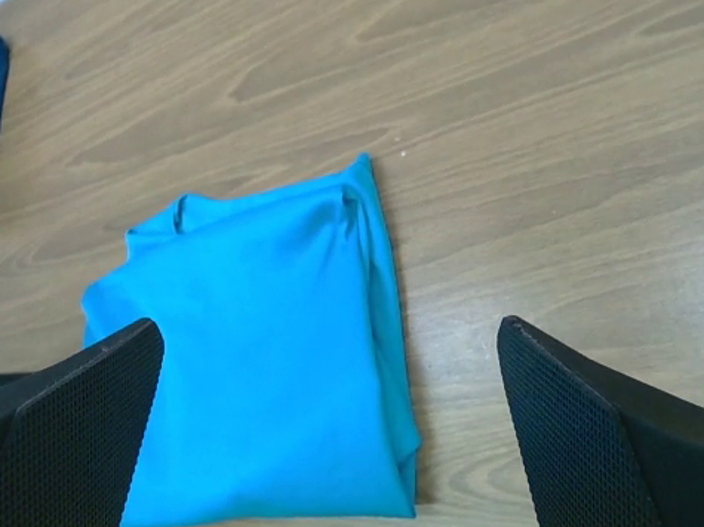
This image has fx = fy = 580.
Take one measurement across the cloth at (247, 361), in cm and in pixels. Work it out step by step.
Actual size: about 20.7 cm
Endpoints: (224, 201), (271, 515)
Apparent size = sqrt((271 - 224)^2 + (515 - 201)^2) = 317 px
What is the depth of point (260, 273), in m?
0.37
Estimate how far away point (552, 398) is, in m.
0.11
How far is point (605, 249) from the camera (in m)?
0.29
